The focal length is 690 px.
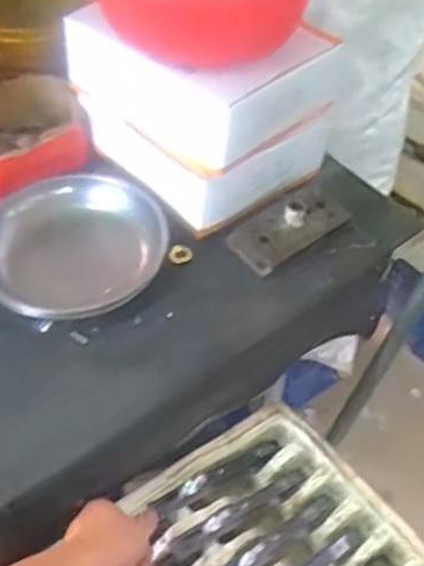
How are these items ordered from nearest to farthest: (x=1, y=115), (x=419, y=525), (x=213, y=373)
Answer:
(x=213, y=373), (x=1, y=115), (x=419, y=525)

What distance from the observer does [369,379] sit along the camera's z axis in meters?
0.929

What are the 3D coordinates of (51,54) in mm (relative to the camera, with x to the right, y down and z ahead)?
(-212, -302, 943)

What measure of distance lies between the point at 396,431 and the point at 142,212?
857 millimetres

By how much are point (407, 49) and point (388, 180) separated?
241 mm

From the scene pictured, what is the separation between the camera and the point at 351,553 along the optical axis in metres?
0.747

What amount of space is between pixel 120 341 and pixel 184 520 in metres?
0.205

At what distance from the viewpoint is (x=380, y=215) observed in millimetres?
820

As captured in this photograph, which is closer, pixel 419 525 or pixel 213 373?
pixel 213 373

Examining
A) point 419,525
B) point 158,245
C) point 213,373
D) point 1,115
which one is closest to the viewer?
point 213,373

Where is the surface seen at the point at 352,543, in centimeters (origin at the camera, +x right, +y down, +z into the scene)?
(15.9, 29.5, 76.2)

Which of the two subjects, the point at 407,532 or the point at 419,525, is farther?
the point at 419,525

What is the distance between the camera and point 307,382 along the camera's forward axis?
4.550ft

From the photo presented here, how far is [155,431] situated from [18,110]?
1.570 ft

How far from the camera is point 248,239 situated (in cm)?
80.2

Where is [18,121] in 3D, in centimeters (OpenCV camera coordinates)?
(-25.7, -21.3, 93.6)

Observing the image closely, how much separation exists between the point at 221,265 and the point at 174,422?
0.616ft

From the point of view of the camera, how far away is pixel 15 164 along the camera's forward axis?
0.843 meters

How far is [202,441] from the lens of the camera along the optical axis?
0.806 m

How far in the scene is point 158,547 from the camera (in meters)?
0.713

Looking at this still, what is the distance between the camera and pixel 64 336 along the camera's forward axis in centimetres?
73.4

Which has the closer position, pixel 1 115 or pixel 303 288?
pixel 303 288

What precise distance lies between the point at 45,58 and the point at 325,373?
82.0 centimetres
